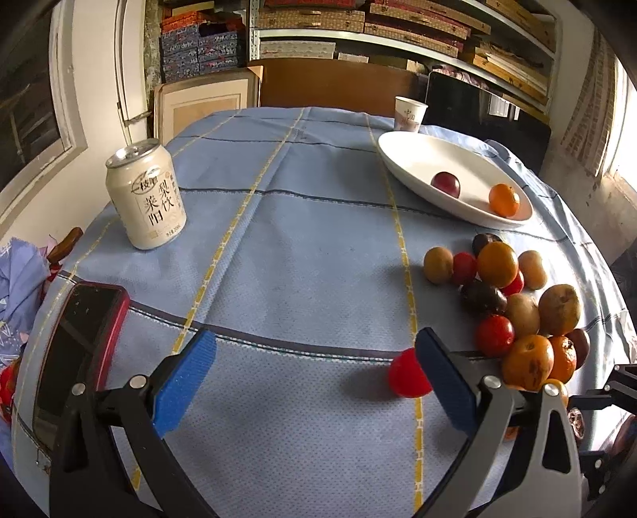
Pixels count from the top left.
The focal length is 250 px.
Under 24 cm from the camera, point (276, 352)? Yes
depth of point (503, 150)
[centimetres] 50.6 cm
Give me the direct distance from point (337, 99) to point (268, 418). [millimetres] 1361 mm
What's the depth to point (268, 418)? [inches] 4.6 in
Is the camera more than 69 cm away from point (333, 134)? No
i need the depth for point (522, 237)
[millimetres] 252 mm
